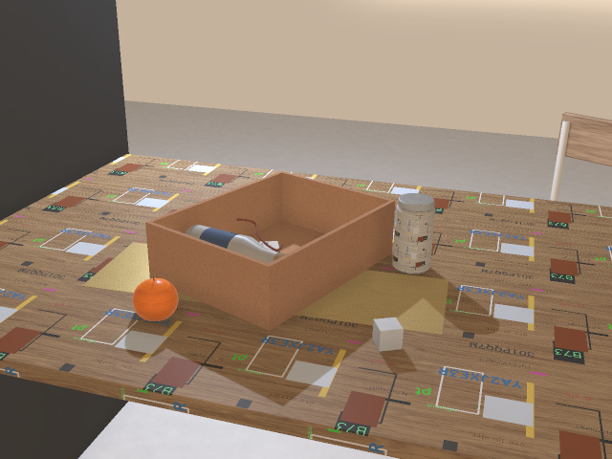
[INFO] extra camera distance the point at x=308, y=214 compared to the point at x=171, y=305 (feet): 1.3
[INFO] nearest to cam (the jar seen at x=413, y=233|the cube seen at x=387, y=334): cube
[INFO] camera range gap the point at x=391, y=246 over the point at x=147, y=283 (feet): 0.9
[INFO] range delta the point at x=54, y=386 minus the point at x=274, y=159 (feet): -9.7
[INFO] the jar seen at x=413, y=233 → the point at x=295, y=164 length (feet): 11.2
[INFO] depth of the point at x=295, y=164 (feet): 15.5
